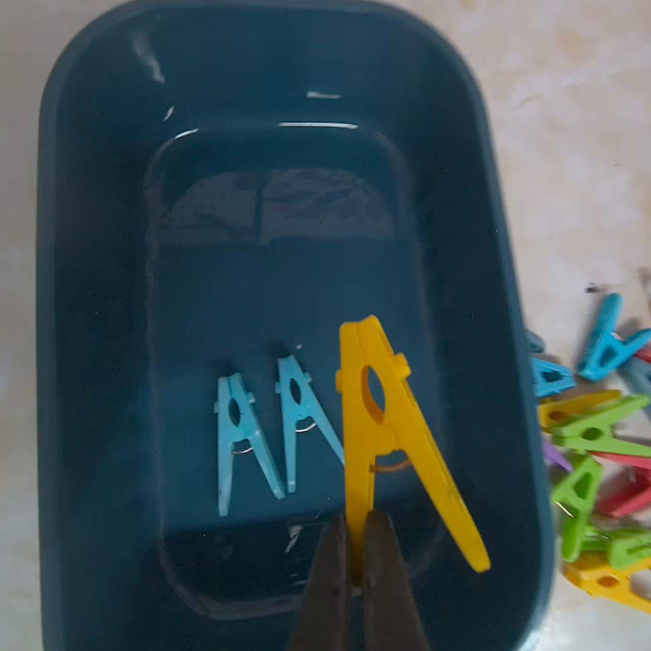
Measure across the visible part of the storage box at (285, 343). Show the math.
True size ≈ 16.4 cm
Edge pixels: (37, 346), (528, 342)
Size in pixels = √((528 − 37)² + (346 − 342)²) = 491 px
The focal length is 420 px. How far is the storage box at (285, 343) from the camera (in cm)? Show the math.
Distance from the camera = focal length × true size ÷ size in pixels = 420 × 16.4 ÷ 491 = 14.0 cm
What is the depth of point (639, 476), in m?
0.22
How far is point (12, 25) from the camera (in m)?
0.20
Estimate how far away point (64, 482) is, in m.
0.12
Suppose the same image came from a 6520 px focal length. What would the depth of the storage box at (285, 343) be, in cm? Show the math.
Distance from the camera = focal length × true size ÷ size in pixels = 6520 × 16.4 ÷ 491 = 217.8 cm
